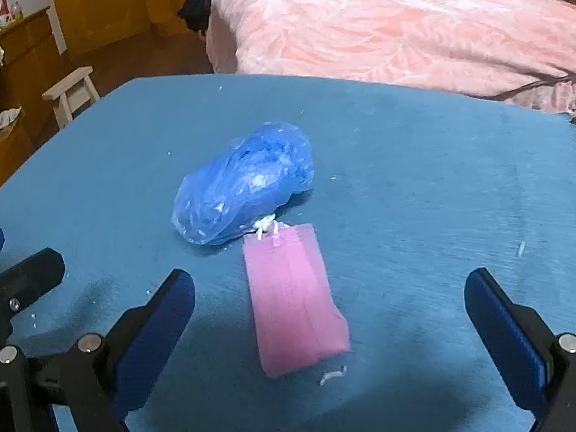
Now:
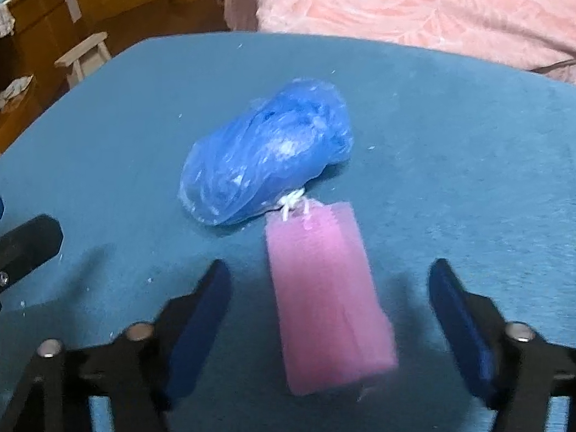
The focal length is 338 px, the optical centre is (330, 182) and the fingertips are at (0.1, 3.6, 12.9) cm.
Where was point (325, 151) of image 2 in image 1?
[290, 183]
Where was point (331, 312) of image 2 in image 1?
[295, 311]
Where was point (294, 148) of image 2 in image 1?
[264, 181]
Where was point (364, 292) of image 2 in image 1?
[321, 294]
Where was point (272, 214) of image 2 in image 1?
[249, 236]
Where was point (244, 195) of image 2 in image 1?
[225, 220]
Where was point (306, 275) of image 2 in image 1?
[275, 282]
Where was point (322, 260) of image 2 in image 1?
[287, 270]
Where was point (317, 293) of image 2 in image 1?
[283, 297]
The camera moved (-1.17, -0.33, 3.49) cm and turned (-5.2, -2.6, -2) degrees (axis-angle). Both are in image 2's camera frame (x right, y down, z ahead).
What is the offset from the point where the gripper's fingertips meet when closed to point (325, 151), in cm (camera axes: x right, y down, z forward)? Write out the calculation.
Match in image 1: (290, 183)
Lens distortion: small
Without the rotation = (290, 183) rotated by (5.2, 2.6, 2) degrees = (306, 151)
Disparity in x = 306 - 325 = -19 px
Pixels from centre = 306 - 330 = -24 px
Depth = (focal length * move right - pixels from centre * move ahead) / disparity = (338 * (-1.17) - (-24) * 3.49) / (-19) = (-395.46 - (-83.76)) / (-19) = -311.7 / (-19) = 16.4 cm
Right of the camera = (x - centre x) * depth / focal length = (325 - 330) * 16.4 / 338 = -0.2 cm
Down from the camera = (y - centre y) * depth / focal length = (151 - 182) * 16.4 / 338 = -1.5 cm
Offset = (right, down, depth) - fingertips = (-0.2, -1.5, 16.4) - (0.1, 3.6, 12.9) = (-0.3, -5.1, 3.5) cm
Is that point where the fingertips would close? no
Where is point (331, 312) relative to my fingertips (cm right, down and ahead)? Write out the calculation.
Match in image 1: (295, 311)
Lens distortion: small
Without the rotation = (295, 311) rotated by (5.2, 2.6, 2) degrees = (307, 276)
Disparity in y = 276 - 312 = -36 px
Pixels from centre = 276 - 182 = 94 px
Depth = (focal length * move down - pixels from centre * move ahead) / disparity = (338 * (-0.33) - 94 * 3.49) / (-36) = (-111.54 - 328.06) / (-36) = -439.6 / (-36) = 12.2 cm
Right of the camera ~ 0.1 cm
Down from the camera ~ 5.0 cm
Offset = (right, down, depth) - fingertips = (0.1, 5.0, 12.2) - (0.1, 3.6, 12.9) = (0.0, 1.4, -0.7) cm
Is that point where the fingertips would close? maybe
